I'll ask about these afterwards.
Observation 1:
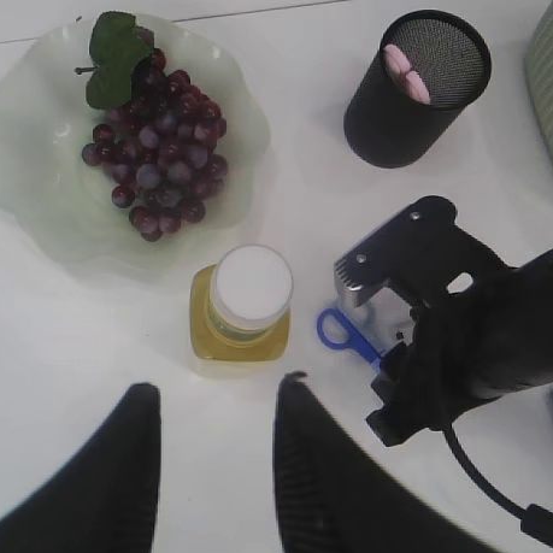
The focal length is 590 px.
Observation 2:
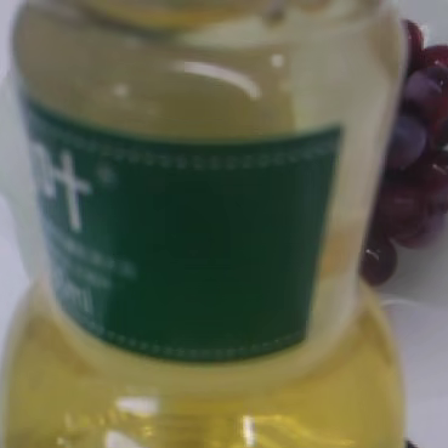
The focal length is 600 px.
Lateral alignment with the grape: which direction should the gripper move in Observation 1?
Left
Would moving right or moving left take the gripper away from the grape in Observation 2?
Left
